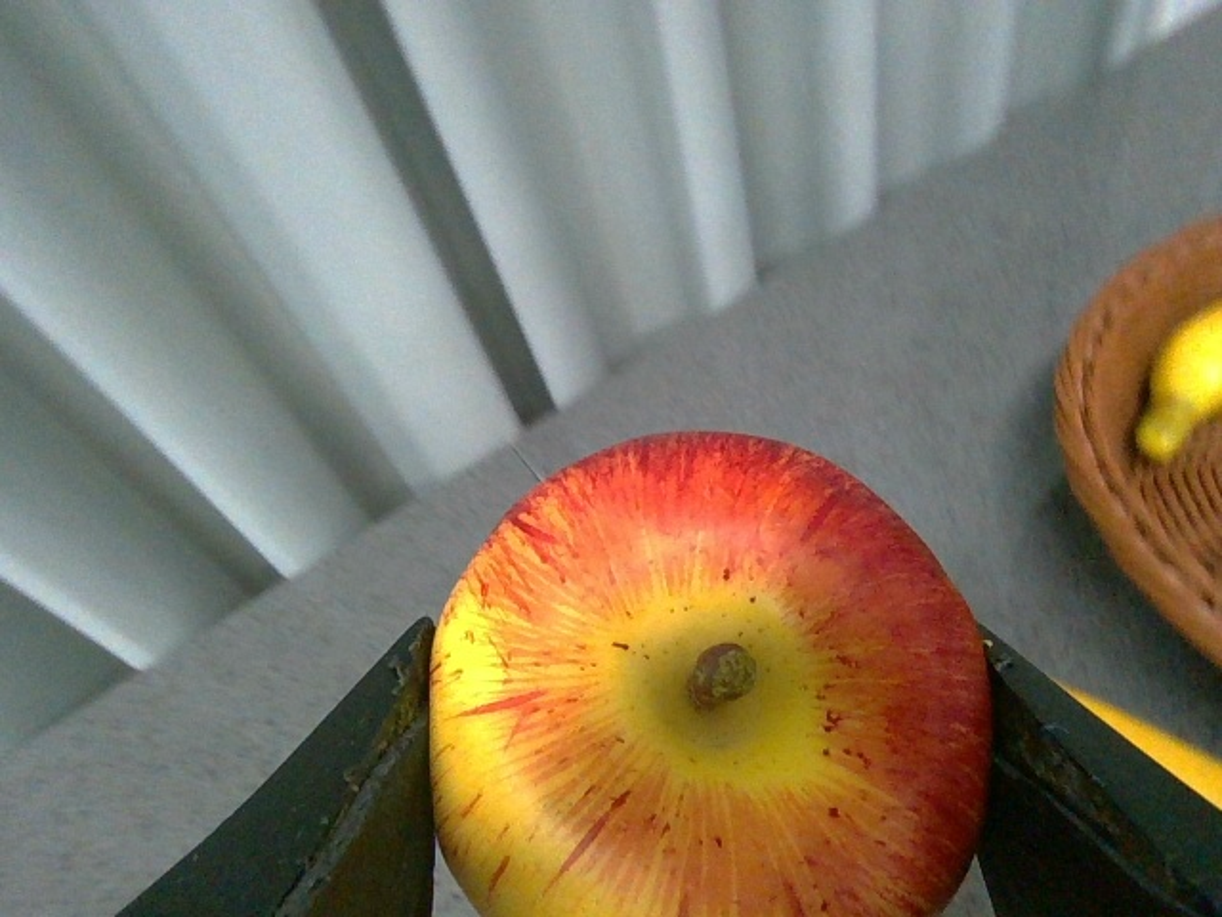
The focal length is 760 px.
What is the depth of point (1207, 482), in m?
0.29
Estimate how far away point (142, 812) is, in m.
0.33
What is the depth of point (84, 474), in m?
0.36
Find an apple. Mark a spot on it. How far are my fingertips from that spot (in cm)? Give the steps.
Where the fingertips would meet: at (677, 630), depth ≈ 10.2 cm
Apple: at (707, 669), depth ≈ 7.8 cm
Forward = object depth − fingertip depth = 7.8 − 10.2 = -2.4 cm
Right of the fingertips ≈ 0.1 cm
Down from the fingertips ≈ -0.1 cm
Distance = √(forward² + right² + down²) = √((-2.4)² + 0.1² + (-0.1)²) = 2.4 cm
